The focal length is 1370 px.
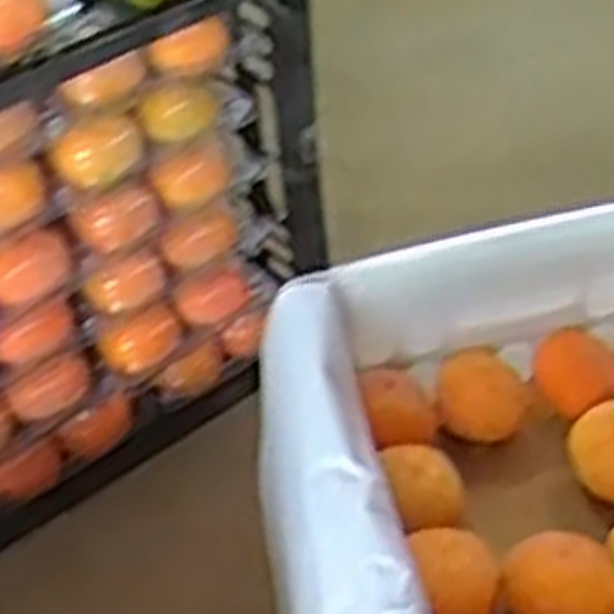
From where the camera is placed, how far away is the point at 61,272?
893mm

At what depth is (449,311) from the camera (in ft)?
2.727

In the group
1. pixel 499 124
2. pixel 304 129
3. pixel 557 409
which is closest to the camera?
pixel 557 409

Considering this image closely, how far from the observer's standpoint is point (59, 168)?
0.869 metres

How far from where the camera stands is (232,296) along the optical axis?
1009mm

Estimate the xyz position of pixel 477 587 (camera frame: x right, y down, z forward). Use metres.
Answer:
(0.089, 0.146, 0.728)

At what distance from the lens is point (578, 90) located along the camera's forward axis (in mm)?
1333

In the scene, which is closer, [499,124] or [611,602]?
[611,602]

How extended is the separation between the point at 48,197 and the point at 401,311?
23.2cm

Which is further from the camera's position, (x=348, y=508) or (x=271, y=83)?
(x=271, y=83)

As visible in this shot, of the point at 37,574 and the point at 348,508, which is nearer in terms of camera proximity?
the point at 348,508

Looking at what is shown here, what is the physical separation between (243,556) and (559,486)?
0.200 meters

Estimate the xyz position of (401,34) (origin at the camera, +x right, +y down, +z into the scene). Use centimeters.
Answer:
(9.3, -26.9, 133.3)

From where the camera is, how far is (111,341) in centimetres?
95.2

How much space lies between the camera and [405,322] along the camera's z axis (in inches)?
32.54

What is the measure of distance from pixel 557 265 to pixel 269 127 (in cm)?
25.9

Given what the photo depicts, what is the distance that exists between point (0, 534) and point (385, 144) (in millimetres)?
532

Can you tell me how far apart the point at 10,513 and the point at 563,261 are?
420 millimetres

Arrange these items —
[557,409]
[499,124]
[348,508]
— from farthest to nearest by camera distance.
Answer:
[499,124] → [557,409] → [348,508]

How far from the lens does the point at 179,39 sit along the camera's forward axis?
0.852 meters

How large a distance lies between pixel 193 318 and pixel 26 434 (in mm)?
140

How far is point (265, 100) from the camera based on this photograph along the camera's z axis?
0.969 meters

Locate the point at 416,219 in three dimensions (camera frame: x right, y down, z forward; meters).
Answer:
(0.101, -0.080, 1.256)
